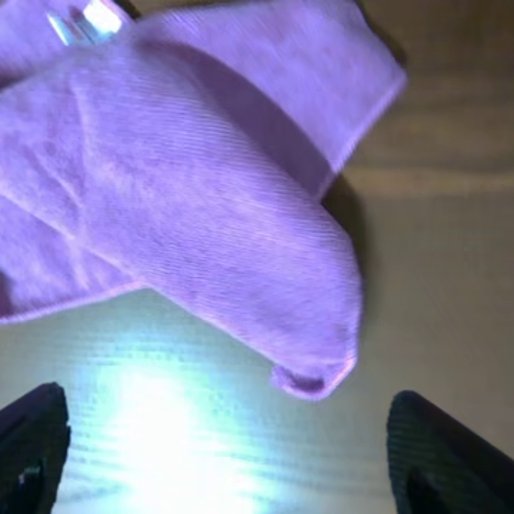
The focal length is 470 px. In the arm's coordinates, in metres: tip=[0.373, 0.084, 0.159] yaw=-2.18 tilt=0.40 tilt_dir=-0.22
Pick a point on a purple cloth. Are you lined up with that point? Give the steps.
Purple cloth: pixel (130, 159)
Going straight down, the gripper lands at: (270, 309)
Error right in the image ≈ -0.071 m
Error up in the image ≈ 0.074 m
Image right, in the arm's axes = (cos(yaw), sin(yaw)) = (cos(-2.18), sin(-2.18)) = (-0.572, -0.820)
Image up, in the arm's axes = (-sin(yaw), cos(yaw)) = (0.820, -0.572)
Move = error right · image right + error up · image up = -0.071 · (-0.572, -0.820) + 0.074 · (0.820, -0.572) = (0.101, 0.016) m
Goal = tip + move = (0.373, 0.084) + (0.101, 0.016) = (0.474, 0.100) m
Distance to move = √(0.101² + 0.016²) = 0.102 m
Lined up (within 0.02 m)? 0.102 ≥ 0.02, so no
